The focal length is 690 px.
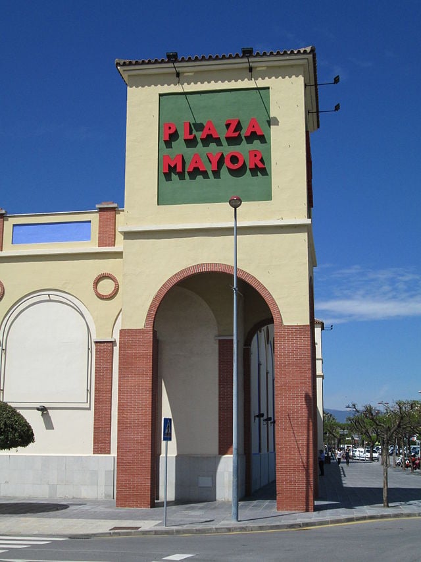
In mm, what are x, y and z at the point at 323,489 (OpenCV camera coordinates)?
(4850, 8913, 29328)

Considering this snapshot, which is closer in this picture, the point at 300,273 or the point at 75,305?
the point at 300,273

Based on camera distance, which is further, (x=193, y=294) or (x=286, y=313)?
(x=193, y=294)

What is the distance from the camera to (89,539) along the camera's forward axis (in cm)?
1628

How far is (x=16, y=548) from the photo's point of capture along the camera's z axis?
14641 millimetres

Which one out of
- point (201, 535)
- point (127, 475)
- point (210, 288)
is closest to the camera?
point (201, 535)

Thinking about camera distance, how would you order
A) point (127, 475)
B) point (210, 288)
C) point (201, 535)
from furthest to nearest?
1. point (210, 288)
2. point (127, 475)
3. point (201, 535)

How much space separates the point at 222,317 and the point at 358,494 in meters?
8.84

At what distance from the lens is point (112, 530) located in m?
17.2

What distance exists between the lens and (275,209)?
22125 millimetres

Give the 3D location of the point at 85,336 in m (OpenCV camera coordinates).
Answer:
(-4.58, 2.03, 25.19)

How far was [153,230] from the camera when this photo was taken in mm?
22609

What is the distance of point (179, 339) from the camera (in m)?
25.2

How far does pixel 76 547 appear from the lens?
14.7 metres

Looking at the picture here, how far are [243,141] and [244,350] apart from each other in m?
8.81

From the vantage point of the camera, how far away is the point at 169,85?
23562mm

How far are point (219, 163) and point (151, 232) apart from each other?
10.6 feet

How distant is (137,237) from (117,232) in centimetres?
321

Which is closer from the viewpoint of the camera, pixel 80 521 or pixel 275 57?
pixel 80 521

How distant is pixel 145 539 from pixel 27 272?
42.3 ft

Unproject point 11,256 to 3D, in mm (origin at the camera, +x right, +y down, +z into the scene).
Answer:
(-7594, -929, 26188)

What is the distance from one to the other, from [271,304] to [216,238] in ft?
9.27

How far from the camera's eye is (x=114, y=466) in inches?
936
